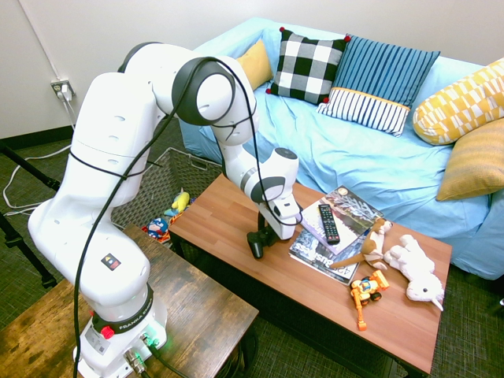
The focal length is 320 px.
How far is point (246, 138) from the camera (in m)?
0.669
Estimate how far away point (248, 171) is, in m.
0.862
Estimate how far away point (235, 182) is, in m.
0.889
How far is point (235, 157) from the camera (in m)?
0.875
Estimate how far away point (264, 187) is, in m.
0.834
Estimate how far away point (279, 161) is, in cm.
86.3
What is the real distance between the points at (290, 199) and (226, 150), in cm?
25.6
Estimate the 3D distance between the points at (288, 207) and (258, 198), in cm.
12.9
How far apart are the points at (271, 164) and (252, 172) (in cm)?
5.6
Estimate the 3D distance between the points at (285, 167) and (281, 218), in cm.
16.2
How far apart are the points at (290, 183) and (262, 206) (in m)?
0.170
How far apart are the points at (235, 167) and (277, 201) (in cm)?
16.4
